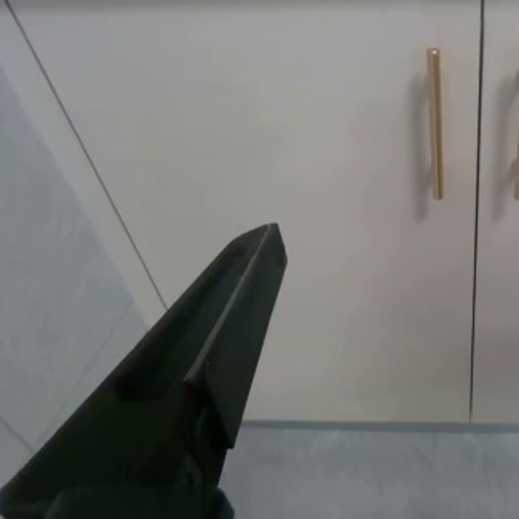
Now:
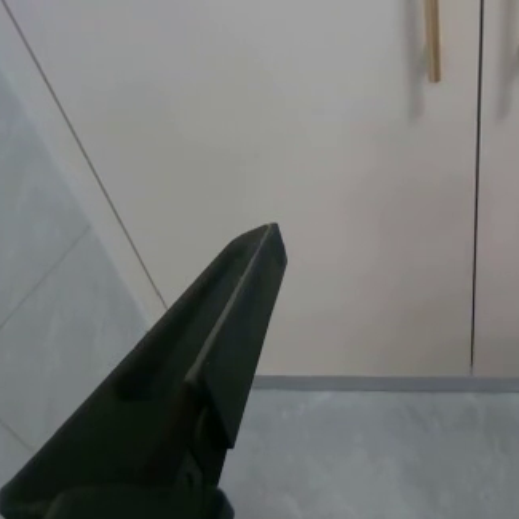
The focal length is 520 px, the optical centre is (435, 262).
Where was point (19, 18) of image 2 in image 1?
[81, 141]
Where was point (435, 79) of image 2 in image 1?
[438, 196]
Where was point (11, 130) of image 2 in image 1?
[69, 229]
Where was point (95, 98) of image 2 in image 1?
[141, 201]
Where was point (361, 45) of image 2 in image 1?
[375, 164]
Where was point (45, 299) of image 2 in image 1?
[95, 370]
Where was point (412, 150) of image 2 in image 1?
[418, 243]
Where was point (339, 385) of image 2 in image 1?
[348, 424]
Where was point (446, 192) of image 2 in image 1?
[447, 276]
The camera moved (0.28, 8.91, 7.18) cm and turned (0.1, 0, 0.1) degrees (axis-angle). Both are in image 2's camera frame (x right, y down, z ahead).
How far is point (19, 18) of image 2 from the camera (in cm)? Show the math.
Match in image 1: (81, 141)
Lens distortion: too large to triangulate
Estimated depth ≈ 43.3 cm
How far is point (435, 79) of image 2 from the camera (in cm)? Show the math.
Match in image 1: (438, 196)
Lens distortion: small
With the camera's turn undone = (438, 196) rotated by (-0.1, 0, -0.1) degrees = (438, 197)
Disparity in y = 197 - 79 = 118 px
Pixels from centre = 197 - 262 = -65 px
Depth = (focal length * move down - pixels from centre * move ahead) / disparity = (520 * 8.91 - (-65) * 7.18) / 118 = (4633.2 - (-466.7)) / 118 = 5099.9 / 118 = 43.2 cm
